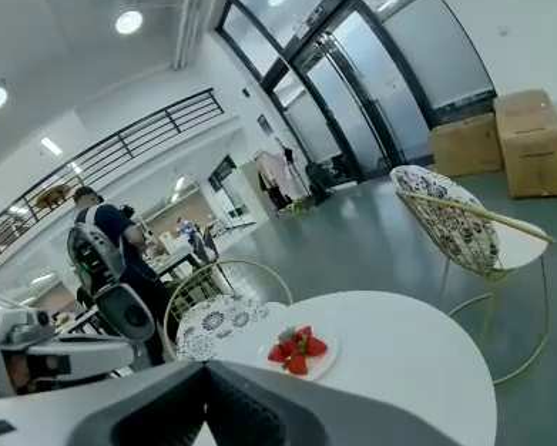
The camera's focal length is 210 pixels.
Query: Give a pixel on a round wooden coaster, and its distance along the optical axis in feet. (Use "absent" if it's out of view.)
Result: absent
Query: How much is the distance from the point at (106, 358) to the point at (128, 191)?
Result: 16.4 ft.
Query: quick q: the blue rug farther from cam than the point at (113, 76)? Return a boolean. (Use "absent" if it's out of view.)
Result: absent
